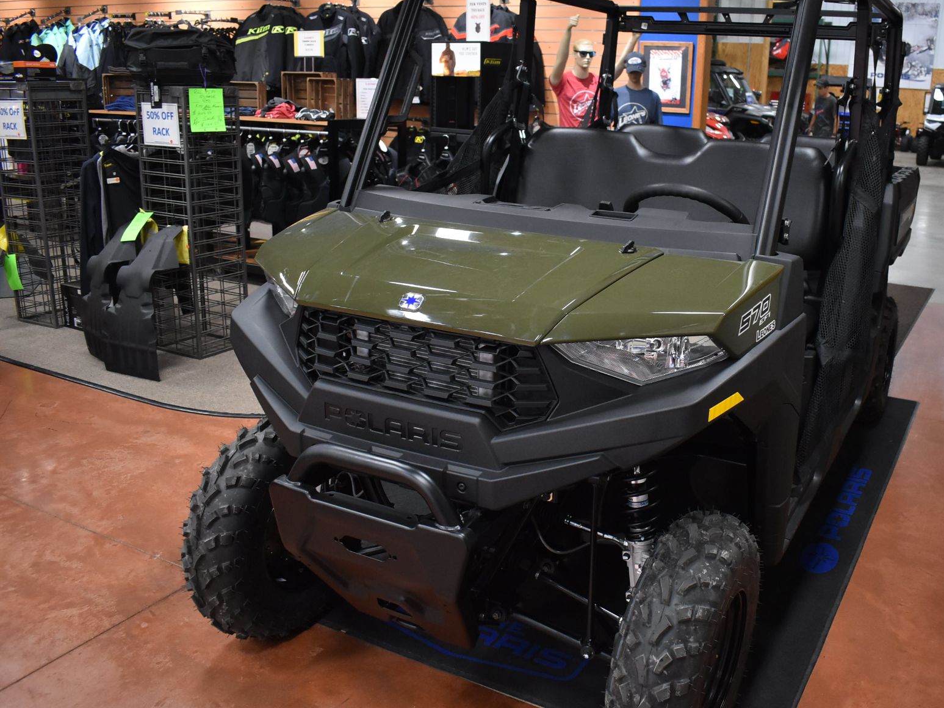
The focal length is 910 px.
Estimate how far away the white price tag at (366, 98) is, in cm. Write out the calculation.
Edge pixels: (363, 77), (363, 119)
Actual size ≈ 34.0 cm
Size in pixels = 119 − 77 = 42 px
Distance from the camera = focal length × actual size / size in pixels = 910 × 34.0 / 42 = 736.7 cm
